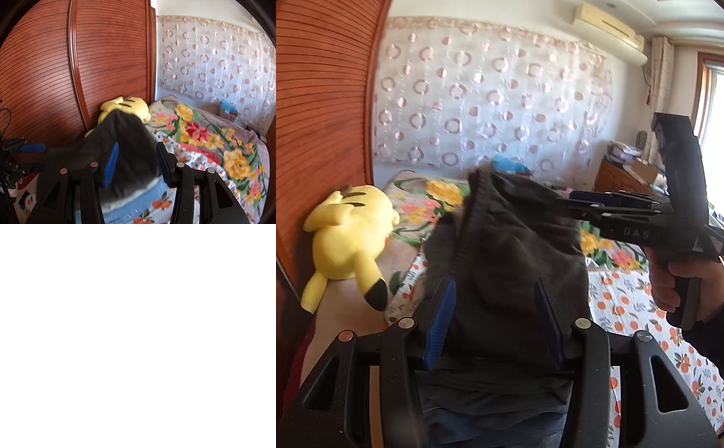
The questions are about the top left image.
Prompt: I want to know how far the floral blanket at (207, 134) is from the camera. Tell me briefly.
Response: Maybe 26.8 inches.

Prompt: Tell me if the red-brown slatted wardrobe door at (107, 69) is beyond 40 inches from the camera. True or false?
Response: false

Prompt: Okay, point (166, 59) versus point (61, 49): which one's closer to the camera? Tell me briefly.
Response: Closer: point (61, 49)

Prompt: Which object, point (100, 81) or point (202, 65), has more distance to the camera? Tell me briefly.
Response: That would be point (202, 65).

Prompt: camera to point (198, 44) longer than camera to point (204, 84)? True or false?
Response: false

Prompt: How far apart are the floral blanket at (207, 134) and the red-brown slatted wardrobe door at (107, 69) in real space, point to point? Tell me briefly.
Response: Close to 34.7 inches.

